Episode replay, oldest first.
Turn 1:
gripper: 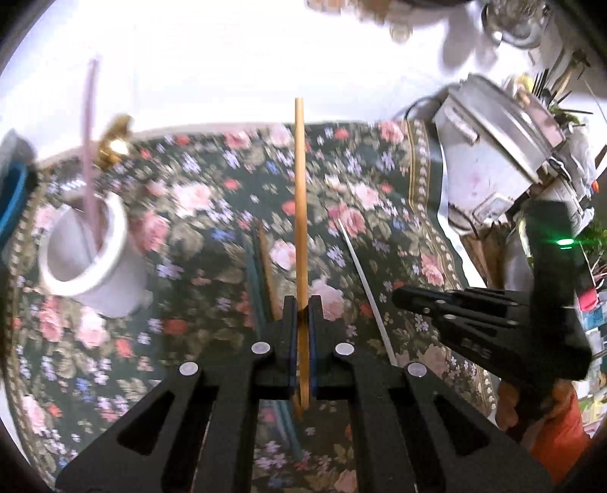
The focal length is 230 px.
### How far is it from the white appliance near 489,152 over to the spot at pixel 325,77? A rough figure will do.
Roughly 29 centimetres.

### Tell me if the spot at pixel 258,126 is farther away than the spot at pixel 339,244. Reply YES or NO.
YES.

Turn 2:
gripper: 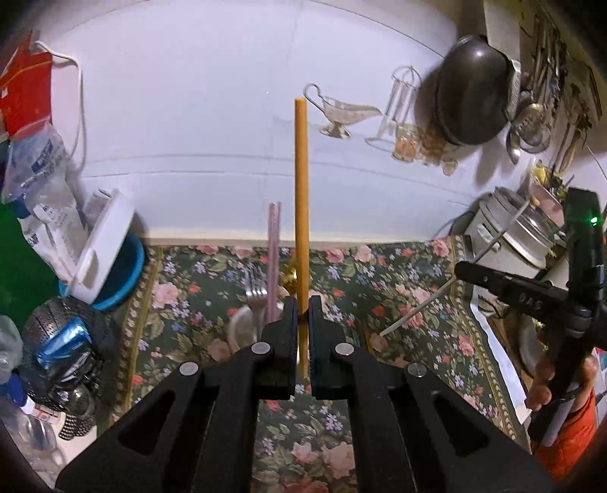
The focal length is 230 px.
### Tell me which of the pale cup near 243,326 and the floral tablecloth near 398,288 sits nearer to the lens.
The pale cup.

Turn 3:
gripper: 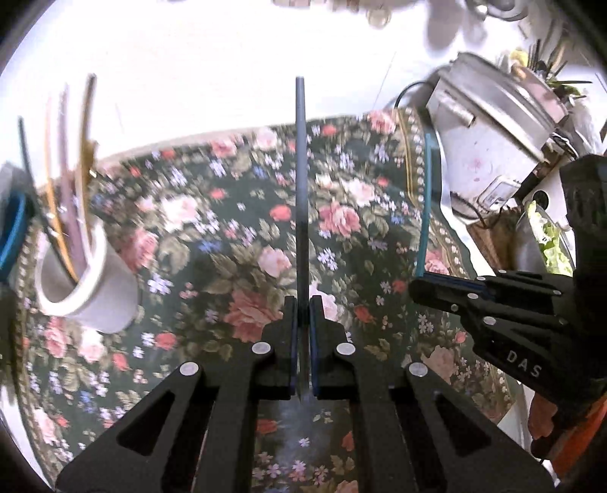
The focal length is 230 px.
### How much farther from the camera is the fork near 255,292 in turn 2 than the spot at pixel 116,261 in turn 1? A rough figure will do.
15 centimetres.

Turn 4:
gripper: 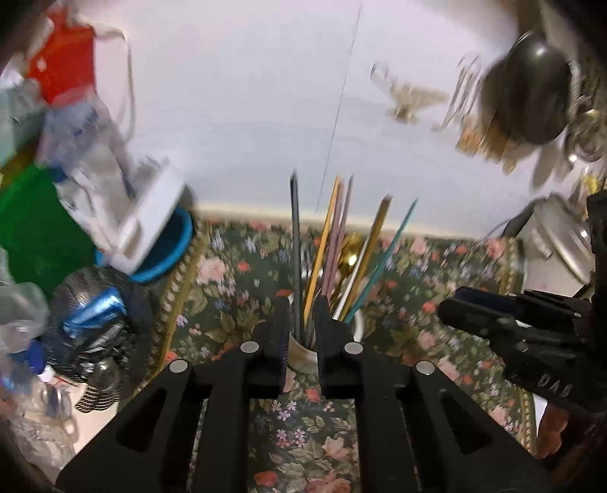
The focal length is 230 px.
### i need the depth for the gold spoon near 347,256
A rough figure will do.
Roughly 27 centimetres.

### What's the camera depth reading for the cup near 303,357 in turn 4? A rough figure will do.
Roughly 22 centimetres.

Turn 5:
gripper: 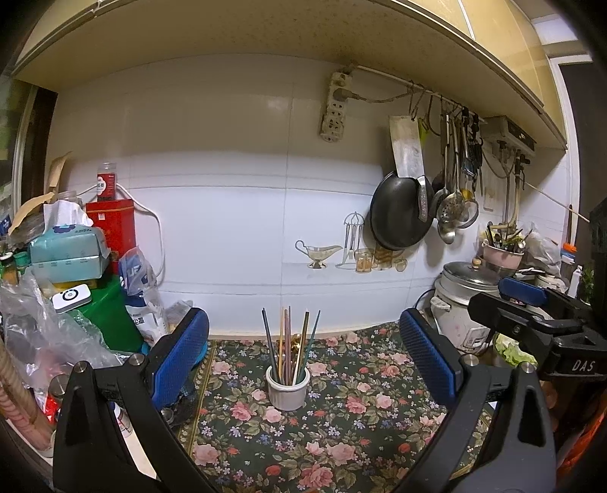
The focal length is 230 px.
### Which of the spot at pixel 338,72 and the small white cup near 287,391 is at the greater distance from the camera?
The spot at pixel 338,72.

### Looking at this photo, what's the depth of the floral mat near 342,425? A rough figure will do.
Roughly 39 centimetres.

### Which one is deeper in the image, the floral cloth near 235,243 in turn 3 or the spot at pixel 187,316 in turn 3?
The floral cloth near 235,243 in turn 3.

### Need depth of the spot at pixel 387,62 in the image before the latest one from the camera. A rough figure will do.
Roughly 23 centimetres.

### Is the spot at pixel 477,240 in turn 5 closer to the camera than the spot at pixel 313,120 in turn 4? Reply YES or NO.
NO.

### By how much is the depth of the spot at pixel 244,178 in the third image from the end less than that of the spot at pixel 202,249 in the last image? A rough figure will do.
26 centimetres.

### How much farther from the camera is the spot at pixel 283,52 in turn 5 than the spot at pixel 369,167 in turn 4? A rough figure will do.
11 centimetres.

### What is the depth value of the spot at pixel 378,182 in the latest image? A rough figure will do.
Roughly 63 centimetres.

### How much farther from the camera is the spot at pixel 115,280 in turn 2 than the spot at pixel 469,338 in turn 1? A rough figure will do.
22 centimetres.

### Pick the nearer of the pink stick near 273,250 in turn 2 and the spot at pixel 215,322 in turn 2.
The pink stick near 273,250 in turn 2.

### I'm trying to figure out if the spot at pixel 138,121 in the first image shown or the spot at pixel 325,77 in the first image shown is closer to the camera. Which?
The spot at pixel 138,121 in the first image shown.

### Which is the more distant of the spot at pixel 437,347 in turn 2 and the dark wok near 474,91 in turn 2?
The spot at pixel 437,347 in turn 2.

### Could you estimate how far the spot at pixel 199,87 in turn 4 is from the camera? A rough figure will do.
Roughly 26 centimetres.

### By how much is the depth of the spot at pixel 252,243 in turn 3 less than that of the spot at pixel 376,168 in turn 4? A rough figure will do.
10 centimetres.

